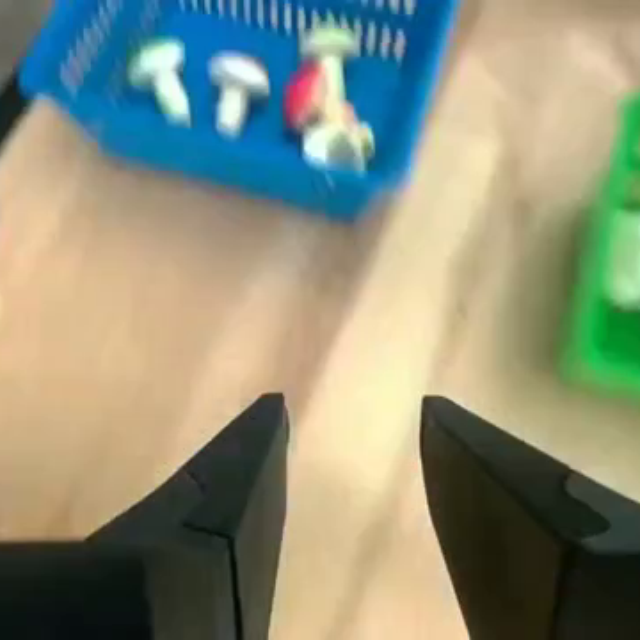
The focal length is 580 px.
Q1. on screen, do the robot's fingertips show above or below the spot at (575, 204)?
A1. below

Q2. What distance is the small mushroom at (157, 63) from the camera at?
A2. 26 centimeters

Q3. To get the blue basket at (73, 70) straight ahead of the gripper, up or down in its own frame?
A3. up

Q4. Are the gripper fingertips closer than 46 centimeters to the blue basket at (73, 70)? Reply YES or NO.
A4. YES

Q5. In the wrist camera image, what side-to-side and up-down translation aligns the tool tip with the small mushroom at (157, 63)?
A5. 8 centimeters left, 7 centimeters up

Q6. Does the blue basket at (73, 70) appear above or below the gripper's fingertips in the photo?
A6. above

